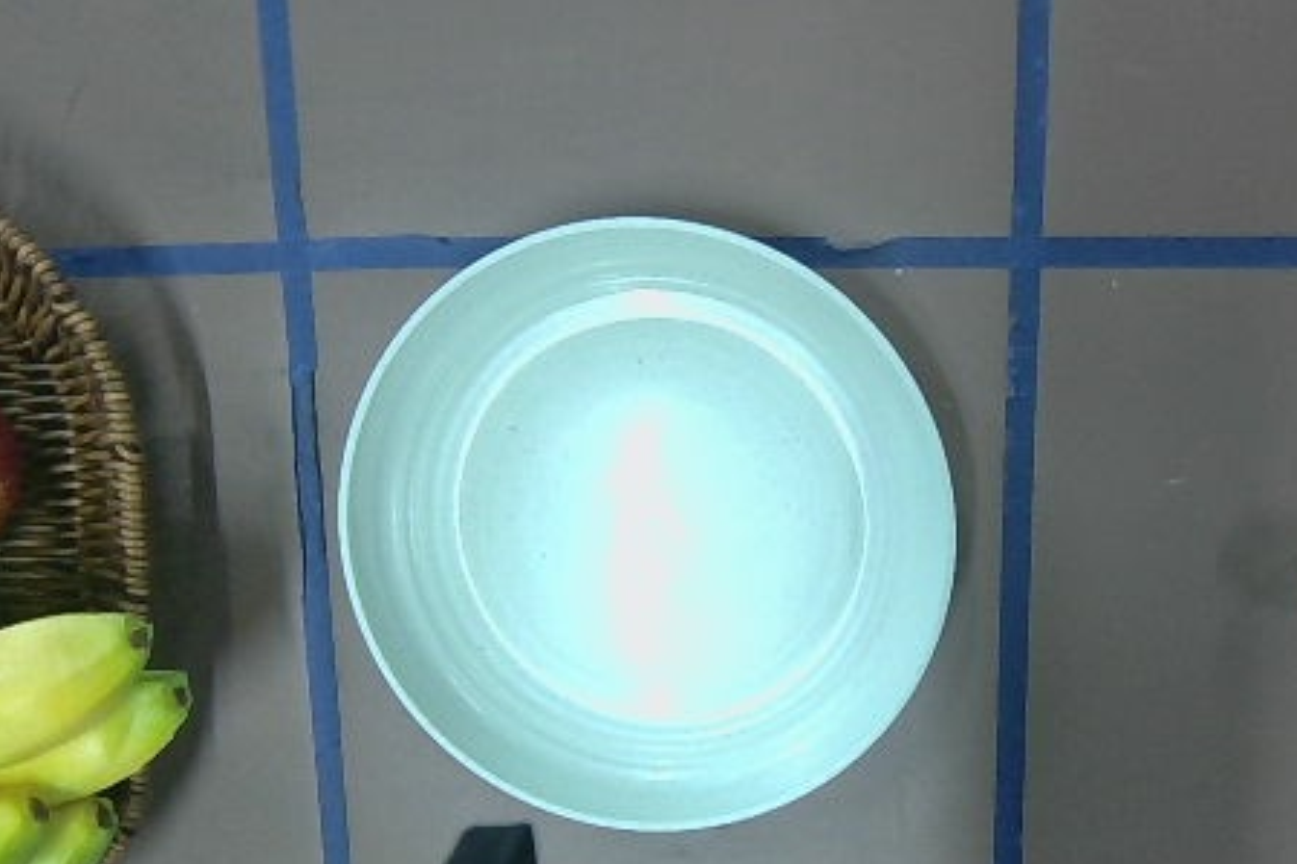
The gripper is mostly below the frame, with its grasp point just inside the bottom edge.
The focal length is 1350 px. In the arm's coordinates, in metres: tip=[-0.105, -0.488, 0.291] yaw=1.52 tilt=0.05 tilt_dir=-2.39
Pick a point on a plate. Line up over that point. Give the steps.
Plate: pixel (648, 518)
Going straight down, the gripper lands at: (933, 497)
Error right in the image ≈ -0.093 m
Error up in the image ≈ -0.008 m
Image right, in the arm's axes = (cos(yaw), sin(yaw)) = (cos(1.52), sin(1.52)) = (0.051, 0.999)
Image up, in the arm's axes = (-sin(yaw), cos(yaw)) = (-0.999, 0.051)
Move = error right × image right + error up × image up = -0.093 × (0.051, 0.999) + (-0.008) × (-0.999, 0.051) = (0.003, -0.093) m
New position = tip + move = (-0.105, -0.488) + (0.003, -0.093) = (-0.102, -0.581) m
Length of the move = √(0.003² + (-0.093)²) = 0.093 m
Lined up before moving (within 0.02 m)? 0.093 ≥ 0.02, so no
